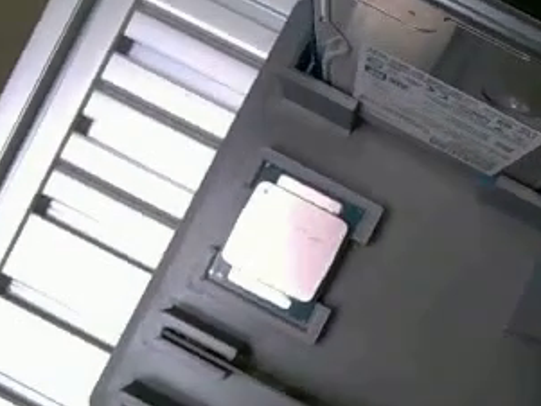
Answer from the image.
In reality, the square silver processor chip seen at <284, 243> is 4.3cm wide.
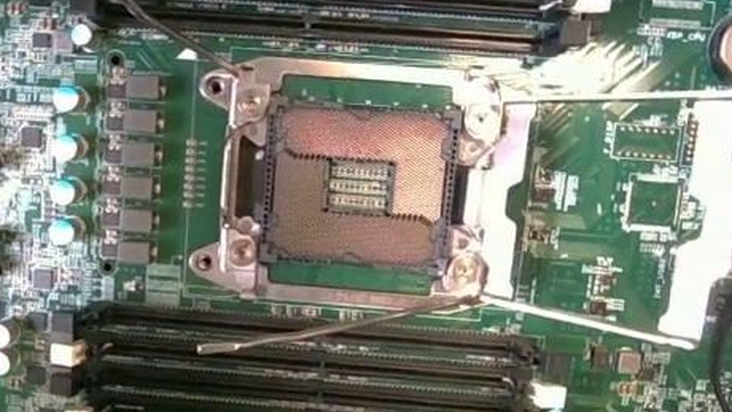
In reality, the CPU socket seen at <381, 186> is 8.6cm wide.
